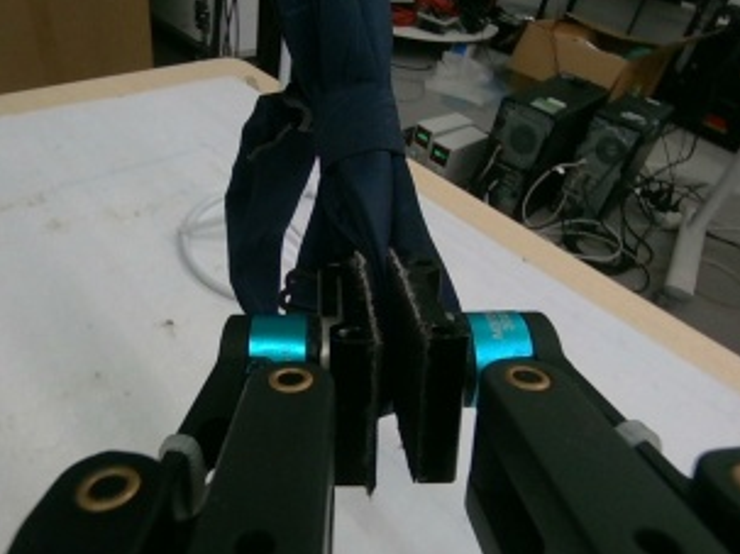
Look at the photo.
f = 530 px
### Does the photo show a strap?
yes

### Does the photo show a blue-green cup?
no

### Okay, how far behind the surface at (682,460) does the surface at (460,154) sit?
56.5 inches

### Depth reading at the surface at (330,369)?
3.2 inches

